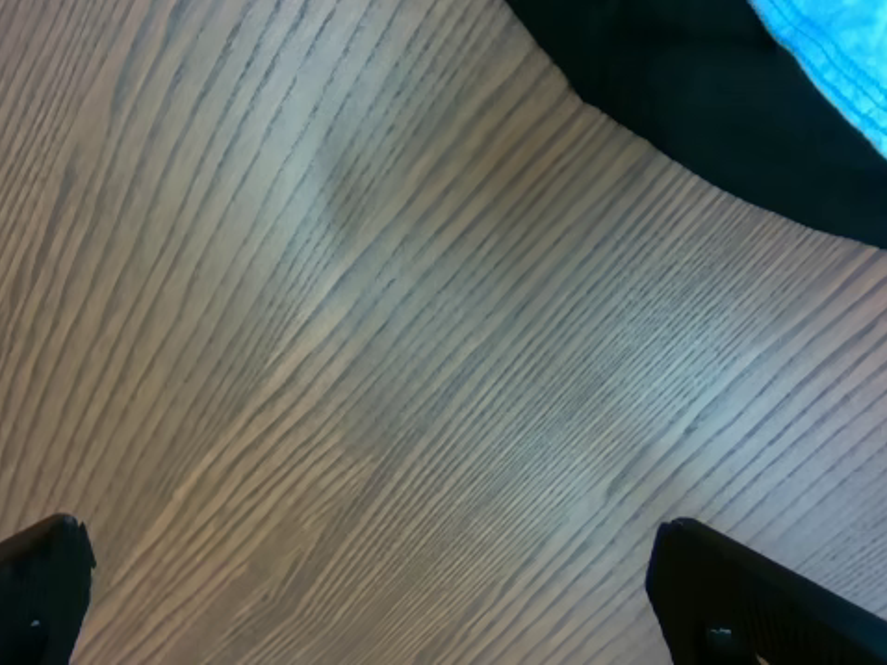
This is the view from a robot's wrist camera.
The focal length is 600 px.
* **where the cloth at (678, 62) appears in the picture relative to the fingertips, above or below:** above
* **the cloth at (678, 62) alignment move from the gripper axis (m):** right by 0.11; up by 0.07
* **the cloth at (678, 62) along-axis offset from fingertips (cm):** 17
